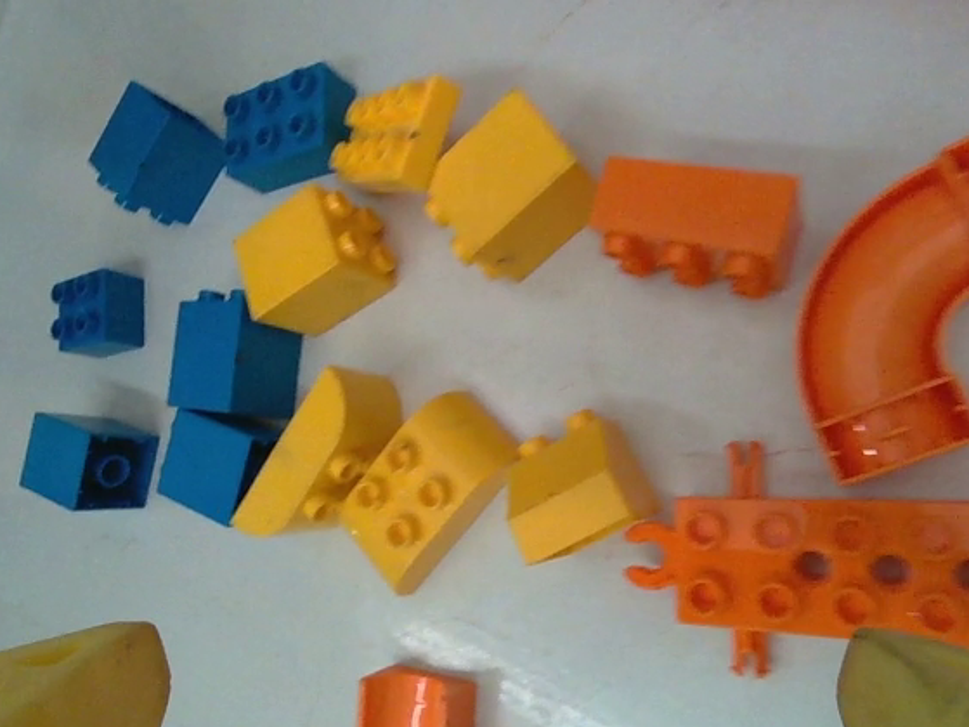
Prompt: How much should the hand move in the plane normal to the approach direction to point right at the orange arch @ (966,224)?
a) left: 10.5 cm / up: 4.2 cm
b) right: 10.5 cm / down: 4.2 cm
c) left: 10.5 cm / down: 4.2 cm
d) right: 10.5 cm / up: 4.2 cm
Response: d) right: 10.5 cm / up: 4.2 cm

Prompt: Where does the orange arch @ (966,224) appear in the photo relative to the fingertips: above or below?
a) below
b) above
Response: b) above

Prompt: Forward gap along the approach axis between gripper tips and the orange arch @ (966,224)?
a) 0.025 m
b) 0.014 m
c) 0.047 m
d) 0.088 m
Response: d) 0.088 m

